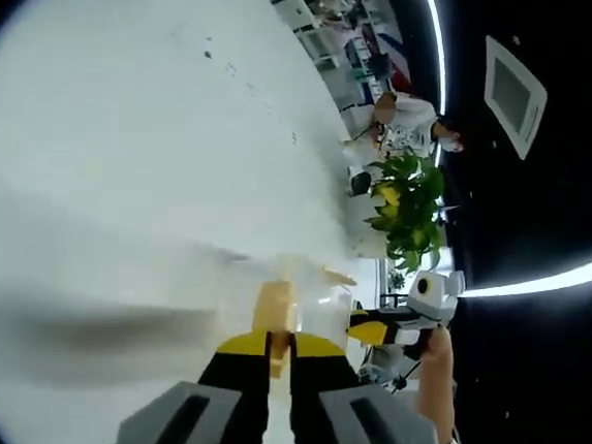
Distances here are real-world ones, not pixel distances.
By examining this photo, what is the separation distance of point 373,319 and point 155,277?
0.900 feet

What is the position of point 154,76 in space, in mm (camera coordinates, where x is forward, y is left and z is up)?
(122, 114, 123)

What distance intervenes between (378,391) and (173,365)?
137 mm

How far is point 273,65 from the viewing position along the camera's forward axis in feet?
1.127

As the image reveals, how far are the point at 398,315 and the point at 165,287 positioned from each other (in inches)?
11.72

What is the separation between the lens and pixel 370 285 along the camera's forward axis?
1.035m

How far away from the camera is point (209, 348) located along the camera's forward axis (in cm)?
14.5

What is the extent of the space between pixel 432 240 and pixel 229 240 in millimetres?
520

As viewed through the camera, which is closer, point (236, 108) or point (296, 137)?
point (236, 108)

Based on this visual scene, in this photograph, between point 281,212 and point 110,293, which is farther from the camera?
point 281,212

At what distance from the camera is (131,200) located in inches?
4.26

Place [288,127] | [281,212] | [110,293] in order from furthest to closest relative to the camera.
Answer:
1. [288,127]
2. [281,212]
3. [110,293]

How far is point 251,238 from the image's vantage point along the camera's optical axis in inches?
8.76

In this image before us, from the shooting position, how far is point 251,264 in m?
0.208

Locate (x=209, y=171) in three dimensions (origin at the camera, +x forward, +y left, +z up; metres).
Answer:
(0.177, 0.075, 0.045)

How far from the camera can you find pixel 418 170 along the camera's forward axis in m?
0.513

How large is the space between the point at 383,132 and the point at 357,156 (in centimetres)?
45.7

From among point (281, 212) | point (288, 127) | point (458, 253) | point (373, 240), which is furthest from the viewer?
point (458, 253)

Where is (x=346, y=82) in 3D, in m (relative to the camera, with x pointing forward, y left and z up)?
(2.195, -0.638, 1.694)

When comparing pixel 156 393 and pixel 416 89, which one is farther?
pixel 416 89

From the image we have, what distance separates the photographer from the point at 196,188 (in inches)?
6.40

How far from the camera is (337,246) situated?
1.722 feet

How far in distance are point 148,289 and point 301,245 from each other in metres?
0.243
